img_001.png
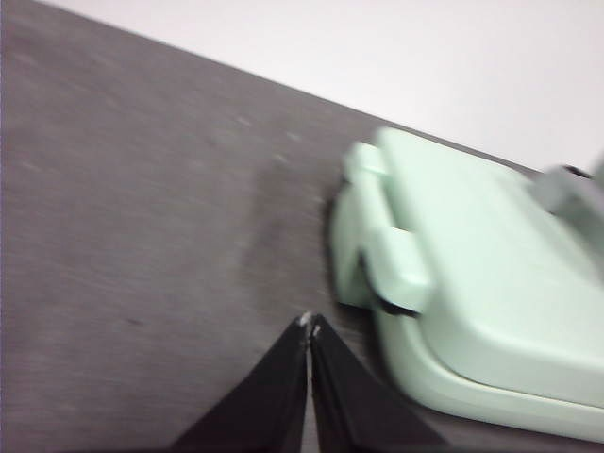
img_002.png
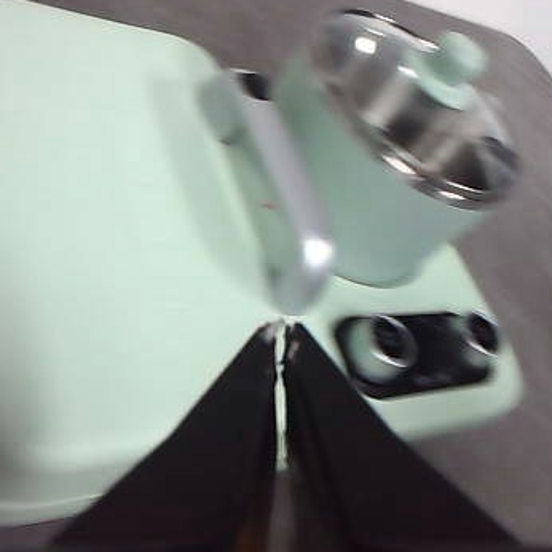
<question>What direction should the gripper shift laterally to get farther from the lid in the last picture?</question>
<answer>left</answer>
